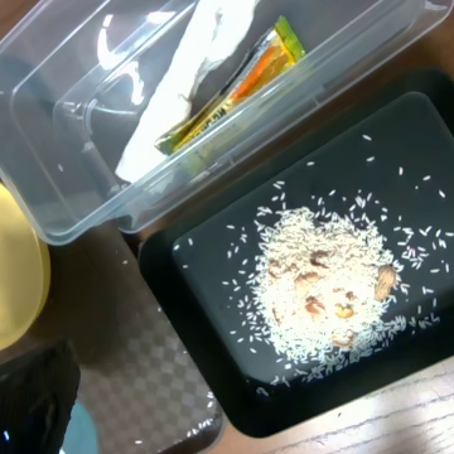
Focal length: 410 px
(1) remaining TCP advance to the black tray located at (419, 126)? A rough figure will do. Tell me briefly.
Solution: 9 inches.
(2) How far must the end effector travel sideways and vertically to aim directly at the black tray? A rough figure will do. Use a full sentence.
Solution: Move 4 inches right and 0 inches up to align with the black tray.
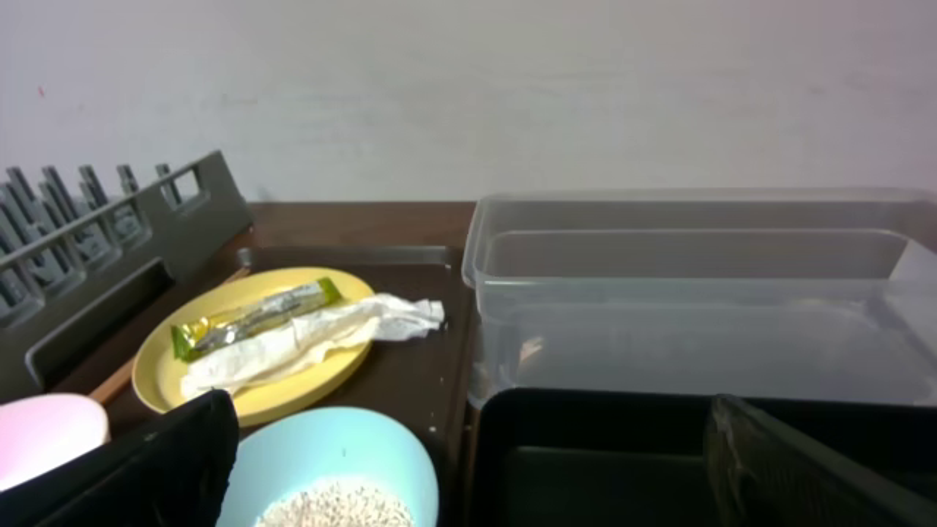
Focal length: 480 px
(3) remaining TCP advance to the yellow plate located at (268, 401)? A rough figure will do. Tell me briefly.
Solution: 7 inches.
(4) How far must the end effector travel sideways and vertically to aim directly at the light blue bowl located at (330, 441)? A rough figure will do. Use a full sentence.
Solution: Move 3 inches left and 5 inches down to align with the light blue bowl.
